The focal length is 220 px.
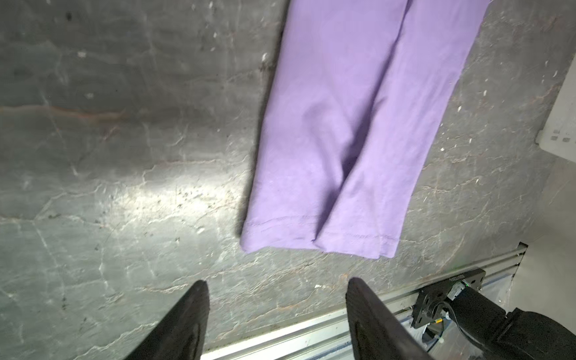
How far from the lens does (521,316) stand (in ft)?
1.14

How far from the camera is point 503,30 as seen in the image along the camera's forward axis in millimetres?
262

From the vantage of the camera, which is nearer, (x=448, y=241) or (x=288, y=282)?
(x=288, y=282)

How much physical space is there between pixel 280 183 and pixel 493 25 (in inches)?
11.63

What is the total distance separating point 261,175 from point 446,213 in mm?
304

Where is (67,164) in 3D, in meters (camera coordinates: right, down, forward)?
(-0.122, -0.008, 0.117)

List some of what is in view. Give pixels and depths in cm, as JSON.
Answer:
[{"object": "long lavender-purple cloth t-shirt", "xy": [349, 116], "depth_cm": 19.2}]

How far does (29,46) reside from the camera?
3.78 inches

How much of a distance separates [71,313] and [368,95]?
263 mm

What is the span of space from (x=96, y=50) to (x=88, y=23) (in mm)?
11

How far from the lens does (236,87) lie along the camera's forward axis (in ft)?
0.47

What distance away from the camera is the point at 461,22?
0.22 m

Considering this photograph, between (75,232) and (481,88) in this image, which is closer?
(75,232)

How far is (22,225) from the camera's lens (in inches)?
4.59

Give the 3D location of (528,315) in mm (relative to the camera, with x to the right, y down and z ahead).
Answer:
(345, 182, 346)

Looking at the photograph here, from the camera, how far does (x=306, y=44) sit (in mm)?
155

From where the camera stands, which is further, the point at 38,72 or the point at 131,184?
the point at 131,184

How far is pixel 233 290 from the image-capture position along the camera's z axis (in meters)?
0.20
